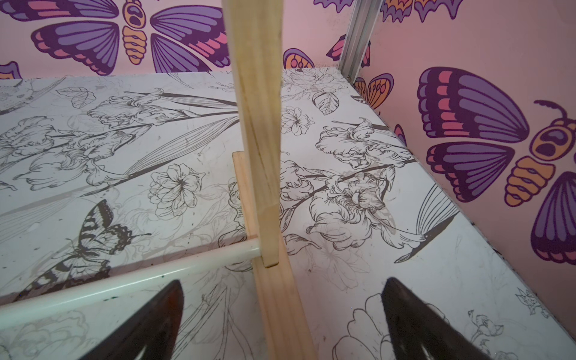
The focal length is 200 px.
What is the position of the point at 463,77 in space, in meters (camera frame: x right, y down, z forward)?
(0.232, -0.118, 0.259)

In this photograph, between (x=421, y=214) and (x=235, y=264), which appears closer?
(x=235, y=264)

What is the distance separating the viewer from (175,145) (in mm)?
251

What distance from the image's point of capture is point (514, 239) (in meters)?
0.231

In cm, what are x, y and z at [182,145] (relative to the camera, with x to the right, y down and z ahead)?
(-12.5, -3.5, 25.3)

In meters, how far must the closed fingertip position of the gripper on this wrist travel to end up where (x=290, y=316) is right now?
0.065

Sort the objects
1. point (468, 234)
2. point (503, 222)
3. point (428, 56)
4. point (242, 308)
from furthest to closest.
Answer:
point (428, 56), point (503, 222), point (468, 234), point (242, 308)

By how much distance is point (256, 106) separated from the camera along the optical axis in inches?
2.73

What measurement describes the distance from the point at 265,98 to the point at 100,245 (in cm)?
19.7

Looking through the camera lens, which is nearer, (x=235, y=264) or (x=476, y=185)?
(x=235, y=264)

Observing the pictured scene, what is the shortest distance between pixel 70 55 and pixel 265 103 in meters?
0.459

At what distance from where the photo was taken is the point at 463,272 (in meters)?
0.185

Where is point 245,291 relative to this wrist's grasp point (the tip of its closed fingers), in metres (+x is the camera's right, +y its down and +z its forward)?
(-0.030, 0.034, 0.065)

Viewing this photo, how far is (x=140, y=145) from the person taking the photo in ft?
0.807

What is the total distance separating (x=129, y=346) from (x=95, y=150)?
0.829 feet

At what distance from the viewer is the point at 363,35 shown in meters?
0.409

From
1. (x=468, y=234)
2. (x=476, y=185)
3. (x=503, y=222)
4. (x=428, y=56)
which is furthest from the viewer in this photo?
(x=428, y=56)

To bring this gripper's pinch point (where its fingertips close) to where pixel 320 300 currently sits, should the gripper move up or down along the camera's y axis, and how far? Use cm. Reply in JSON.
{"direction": "down", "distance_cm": 4.1}

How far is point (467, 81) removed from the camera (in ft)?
0.840

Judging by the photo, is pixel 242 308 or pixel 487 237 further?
pixel 487 237

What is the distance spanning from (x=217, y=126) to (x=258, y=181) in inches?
8.37

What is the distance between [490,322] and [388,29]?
0.410 m

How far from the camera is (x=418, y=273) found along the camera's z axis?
0.593ft

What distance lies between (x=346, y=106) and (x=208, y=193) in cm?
26.1

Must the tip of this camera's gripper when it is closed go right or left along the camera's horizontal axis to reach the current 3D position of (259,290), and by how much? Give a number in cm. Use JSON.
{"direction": "left", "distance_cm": 1.9}

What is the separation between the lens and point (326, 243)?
0.190 meters

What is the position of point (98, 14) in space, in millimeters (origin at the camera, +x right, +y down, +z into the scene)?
(-280, -229, 307)
